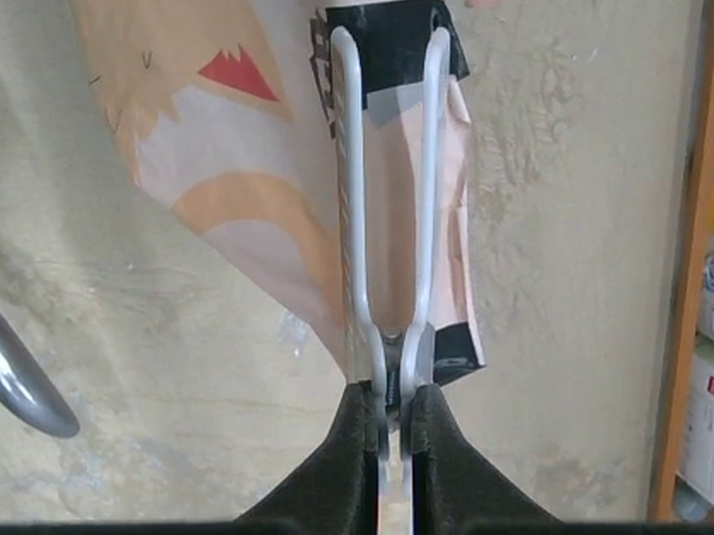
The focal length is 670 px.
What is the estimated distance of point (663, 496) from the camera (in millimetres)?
476

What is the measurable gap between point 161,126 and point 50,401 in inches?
5.53

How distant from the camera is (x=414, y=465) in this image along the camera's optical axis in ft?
0.311

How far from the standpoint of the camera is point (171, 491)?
0.361 metres

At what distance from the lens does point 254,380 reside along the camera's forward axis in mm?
355

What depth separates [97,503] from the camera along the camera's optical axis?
0.349 metres

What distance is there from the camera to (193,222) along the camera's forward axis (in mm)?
204

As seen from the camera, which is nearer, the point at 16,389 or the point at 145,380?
the point at 16,389

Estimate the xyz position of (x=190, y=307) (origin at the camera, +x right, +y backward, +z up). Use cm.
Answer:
(-8.0, -32.9, -2.0)

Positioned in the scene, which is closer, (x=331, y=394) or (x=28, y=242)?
(x=28, y=242)

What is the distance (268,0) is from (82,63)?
13.6 centimetres

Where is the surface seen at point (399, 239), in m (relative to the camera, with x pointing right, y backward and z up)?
(0.010, -0.151, 0.006)

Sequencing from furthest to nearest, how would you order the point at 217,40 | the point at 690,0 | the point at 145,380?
the point at 690,0 → the point at 145,380 → the point at 217,40

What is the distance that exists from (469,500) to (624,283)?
37.3cm

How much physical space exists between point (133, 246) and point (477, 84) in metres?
0.183

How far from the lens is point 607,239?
401 millimetres

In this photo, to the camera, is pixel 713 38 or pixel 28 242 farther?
pixel 713 38

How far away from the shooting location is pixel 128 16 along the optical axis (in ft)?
0.649

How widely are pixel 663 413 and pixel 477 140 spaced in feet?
0.843

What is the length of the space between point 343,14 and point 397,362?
75 millimetres

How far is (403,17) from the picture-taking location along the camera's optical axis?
0.482 feet

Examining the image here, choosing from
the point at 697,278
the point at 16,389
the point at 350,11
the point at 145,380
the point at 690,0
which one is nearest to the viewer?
the point at 350,11

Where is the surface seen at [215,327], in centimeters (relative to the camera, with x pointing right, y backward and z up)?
(-7.0, -33.7, -3.1)
